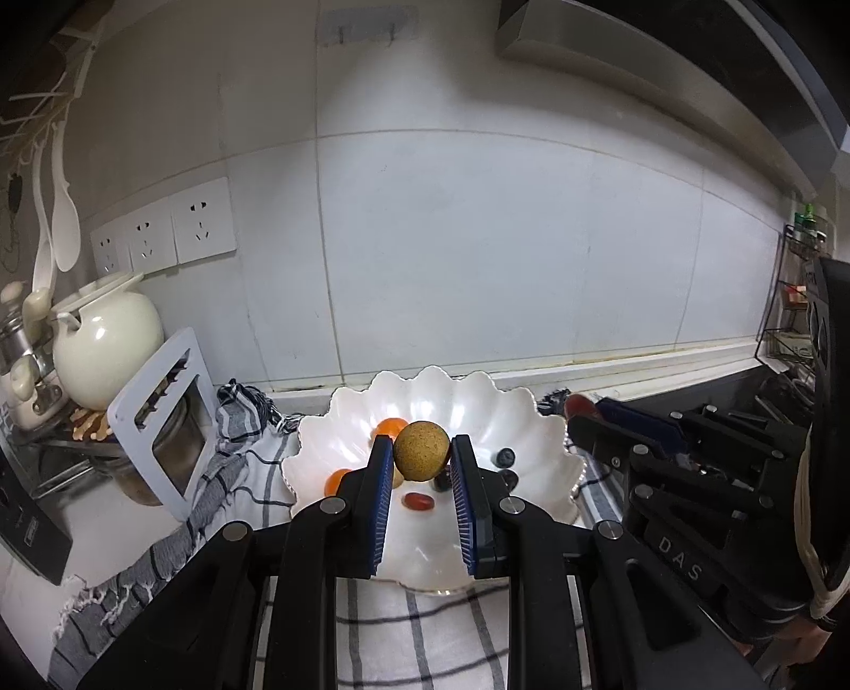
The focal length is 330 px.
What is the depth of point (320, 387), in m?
0.427
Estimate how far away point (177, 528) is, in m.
0.234
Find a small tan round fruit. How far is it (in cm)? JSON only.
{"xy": [420, 449], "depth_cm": 11.1}
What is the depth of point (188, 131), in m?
0.233
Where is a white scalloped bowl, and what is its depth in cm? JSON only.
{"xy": [423, 559], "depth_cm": 25.0}
